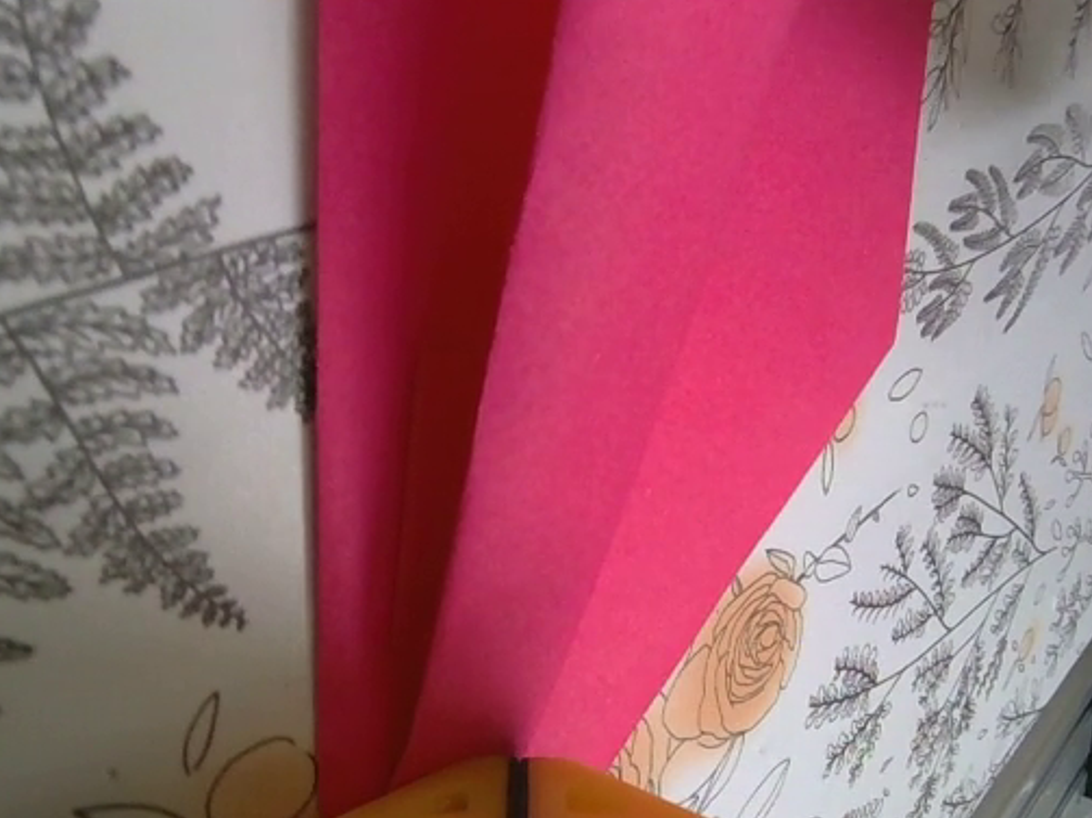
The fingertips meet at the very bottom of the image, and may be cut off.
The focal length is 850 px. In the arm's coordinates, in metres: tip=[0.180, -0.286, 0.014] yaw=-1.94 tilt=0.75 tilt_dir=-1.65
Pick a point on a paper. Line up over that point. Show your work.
Paper: pixel (624, 359)
Spot straight below the gripper: (500, 788)
Gap right in the picture ≈ 0.012 m
Gap up in the picture ≈ 0.047 m
Picture right, in the arm's axes = (cos(yaw), sin(yaw)) = (cos(-1.94), sin(-1.94)) = (-0.361, -0.933)
Picture up, in the arm's axes = (-sin(yaw), cos(yaw)) = (0.933, -0.361)
Move = gap right * picture right + gap up * picture up = 0.012 * (-0.361, -0.933) + 0.047 * (0.933, -0.361) = (0.040, -0.028) m
Target = tip + move = (0.180, -0.286) + (0.040, -0.028) = (0.220, -0.314) m
Distance to move = sqrt(0.040^2 + (-0.028)^2) = 0.049 m
Lined up to begin with (within 0.02 m)? 0.049 >= 0.02, so no
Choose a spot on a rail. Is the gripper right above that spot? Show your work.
Rail: pixel (1080, 684)
Spot straight below the gripper: (500, 788)
Gap right in the picture ≈ 0.250 m
Gap up in the picture ≈ -0.077 m, ignoring height (the point only appears above the landing spot because of the viewpoint)
Picture right, in the arm's axes = (cos(yaw), sin(yaw)) = (cos(-1.94), sin(-1.94)) = (-0.361, -0.933)
Picture up, in the arm's axes = (-sin(yaw), cos(yaw)) = (0.933, -0.361)
Move = gap right * picture right + gap up * picture up = 0.250 * (-0.361, -0.933) + (-0.077) * (0.933, -0.361) = (-0.162, -0.205) m
Target = tip + move = (0.180, -0.286) + (-0.162, -0.205) = (0.018, -0.491) m
Distance to move = sqrt((-0.162)^2 + (-0.205)^2) = 0.261 m
Lined up (within 0.02 m)? 0.261 >= 0.02, so no
